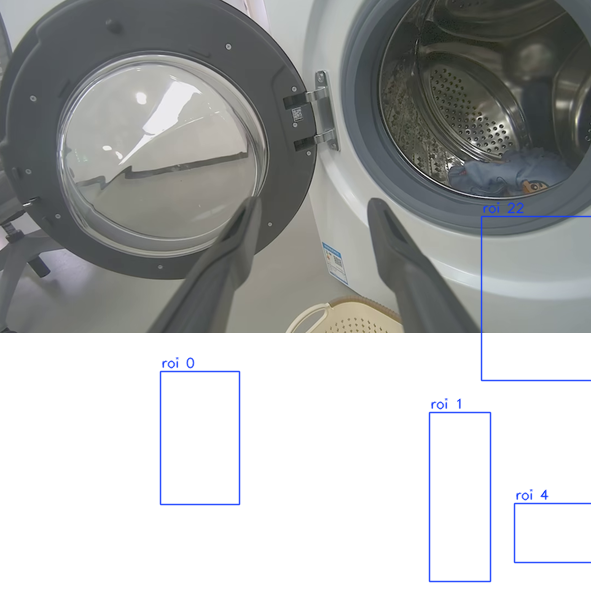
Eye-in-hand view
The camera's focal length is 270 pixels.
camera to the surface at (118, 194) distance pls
40.9 centimeters.
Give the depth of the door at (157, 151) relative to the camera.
39.1 centimeters.
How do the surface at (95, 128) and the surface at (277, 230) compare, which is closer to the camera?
The surface at (95, 128).
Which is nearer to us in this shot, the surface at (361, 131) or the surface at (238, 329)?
The surface at (361, 131).
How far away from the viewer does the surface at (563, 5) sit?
20.7 centimeters.
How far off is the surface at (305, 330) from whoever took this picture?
47.5 centimeters.
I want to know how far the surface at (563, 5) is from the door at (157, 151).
46.6 centimeters.
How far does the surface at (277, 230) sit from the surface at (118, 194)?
26.2 centimeters.
